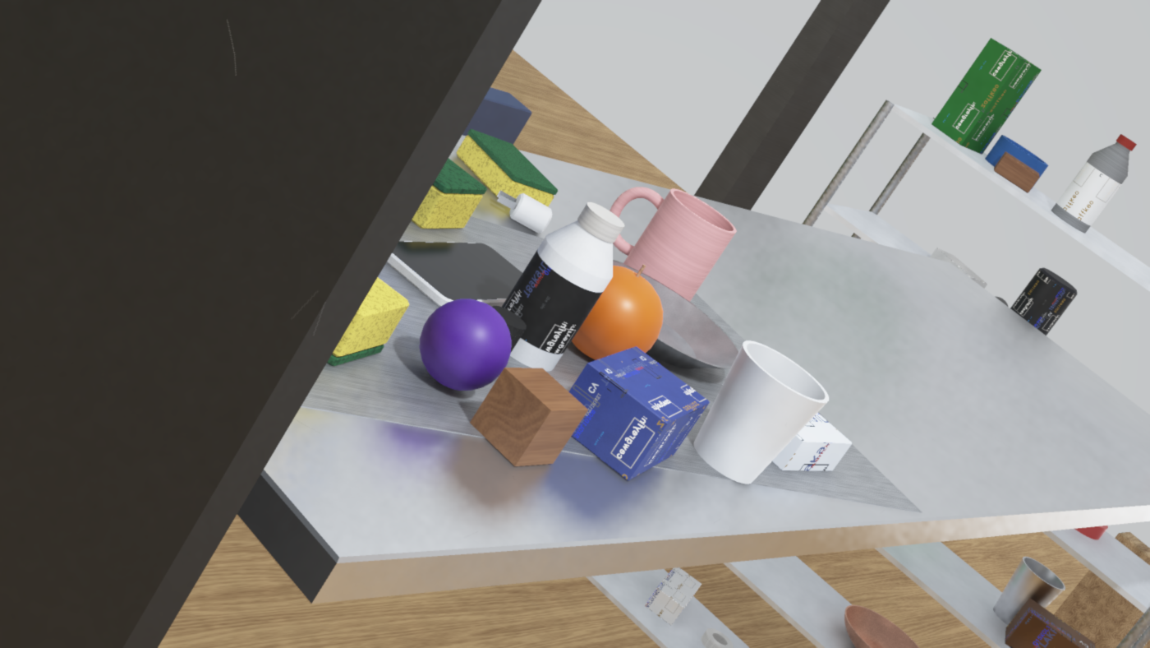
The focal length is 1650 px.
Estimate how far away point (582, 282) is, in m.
1.118
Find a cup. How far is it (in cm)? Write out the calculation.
Location: (757, 412)
Edges: (720, 390), (790, 442)
Span in pixels = sqrt((790 - 720)^2 + (442 - 390)^2) = 87 px
Actual span: about 6.1 cm
Distance = focal length * actual span / span in pixels = 1650 * 6.1 / 87 = 115.7 cm
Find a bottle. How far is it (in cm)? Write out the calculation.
Location: (563, 285)
Edges: (514, 357), (608, 210)
Span in pixels = sqrt((608 - 514)^2 + (357 - 210)^2) = 174 px
Actual span: about 11.9 cm
Distance = focal length * actual span / span in pixels = 1650 * 11.9 / 174 = 112.8 cm
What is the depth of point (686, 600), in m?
3.032
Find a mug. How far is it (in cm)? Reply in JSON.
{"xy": [676, 239], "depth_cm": 142.2}
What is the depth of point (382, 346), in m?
1.010
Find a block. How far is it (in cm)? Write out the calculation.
Location: (528, 416)
Edges: (489, 391), (566, 442)
Span in pixels = sqrt((566 - 489)^2 + (442 - 391)^2) = 92 px
Actual span: about 5.7 cm
Distance = focal length * actual span / span in pixels = 1650 * 5.7 / 92 = 102.2 cm
